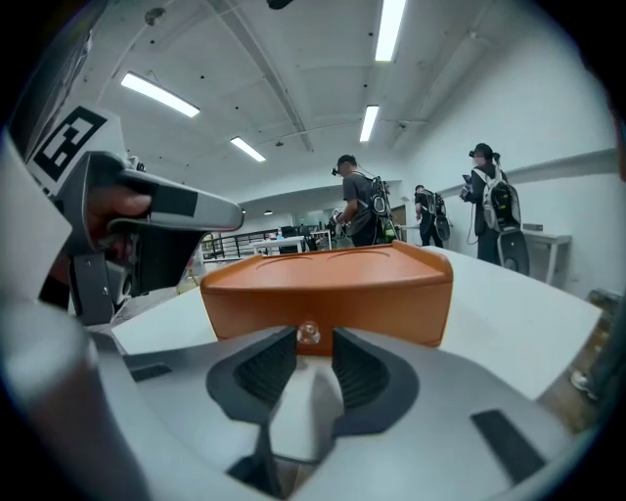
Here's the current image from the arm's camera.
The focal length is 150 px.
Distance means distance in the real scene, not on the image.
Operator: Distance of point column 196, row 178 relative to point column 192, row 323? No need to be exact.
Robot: 6.8 metres
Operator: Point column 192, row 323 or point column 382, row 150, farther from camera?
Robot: Point column 382, row 150
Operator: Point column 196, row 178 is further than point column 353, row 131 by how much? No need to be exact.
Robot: 1.3 metres
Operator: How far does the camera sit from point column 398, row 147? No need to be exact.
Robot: 3.4 metres
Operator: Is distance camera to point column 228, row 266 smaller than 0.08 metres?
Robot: No
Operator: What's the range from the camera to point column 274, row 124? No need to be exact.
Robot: 2.7 metres
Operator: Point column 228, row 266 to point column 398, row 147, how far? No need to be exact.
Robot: 5.1 metres
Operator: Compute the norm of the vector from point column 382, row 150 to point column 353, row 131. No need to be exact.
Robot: 1.2 metres
